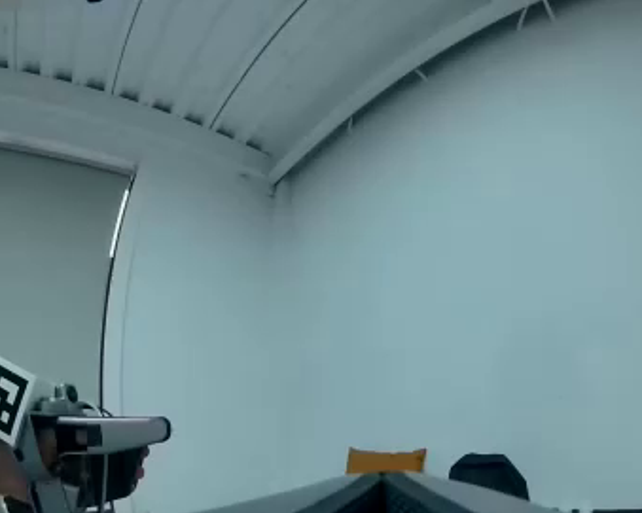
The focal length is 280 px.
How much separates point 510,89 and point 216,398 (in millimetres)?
2135

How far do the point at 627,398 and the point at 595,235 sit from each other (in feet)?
1.669

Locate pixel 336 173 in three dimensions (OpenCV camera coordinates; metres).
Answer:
(0.084, -0.524, 1.825)

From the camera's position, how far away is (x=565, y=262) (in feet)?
2.284

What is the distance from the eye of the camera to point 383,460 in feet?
3.017

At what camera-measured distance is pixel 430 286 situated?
1072 millimetres

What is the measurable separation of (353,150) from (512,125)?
3.151 ft

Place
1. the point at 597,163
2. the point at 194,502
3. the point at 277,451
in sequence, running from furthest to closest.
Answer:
the point at 277,451 > the point at 194,502 > the point at 597,163

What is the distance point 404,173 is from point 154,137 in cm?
156.6

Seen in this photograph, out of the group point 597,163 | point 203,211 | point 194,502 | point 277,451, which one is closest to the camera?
point 597,163

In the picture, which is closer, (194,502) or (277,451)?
(194,502)

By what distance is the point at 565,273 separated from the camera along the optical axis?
68.7cm

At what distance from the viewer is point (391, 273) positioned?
125.2cm

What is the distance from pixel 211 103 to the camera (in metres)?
1.833

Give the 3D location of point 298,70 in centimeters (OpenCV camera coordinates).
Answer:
(-17.1, -109.7, 164.5)

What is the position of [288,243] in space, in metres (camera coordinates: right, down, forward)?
(-0.220, -0.092, 2.009)

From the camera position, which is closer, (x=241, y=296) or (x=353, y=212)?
(x=353, y=212)

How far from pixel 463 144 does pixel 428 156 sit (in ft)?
0.575

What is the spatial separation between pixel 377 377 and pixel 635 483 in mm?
1029

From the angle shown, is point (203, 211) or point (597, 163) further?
point (203, 211)

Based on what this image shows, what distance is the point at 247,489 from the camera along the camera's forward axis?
1344 mm

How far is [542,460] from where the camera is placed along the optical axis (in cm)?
54.7

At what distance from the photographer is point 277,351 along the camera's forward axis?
181.9 centimetres
